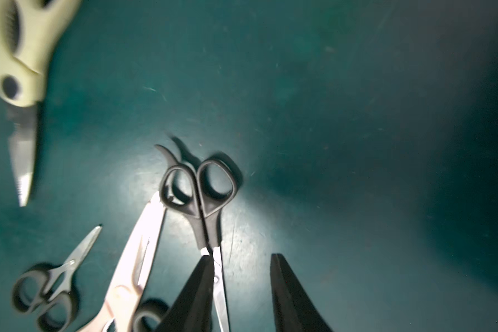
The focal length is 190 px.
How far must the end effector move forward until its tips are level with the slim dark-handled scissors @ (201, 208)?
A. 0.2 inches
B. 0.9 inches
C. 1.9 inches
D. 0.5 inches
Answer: C
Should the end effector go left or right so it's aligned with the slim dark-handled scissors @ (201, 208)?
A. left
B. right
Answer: A
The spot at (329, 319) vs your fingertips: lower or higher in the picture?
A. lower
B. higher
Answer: A
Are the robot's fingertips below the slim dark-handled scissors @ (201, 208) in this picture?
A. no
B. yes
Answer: B
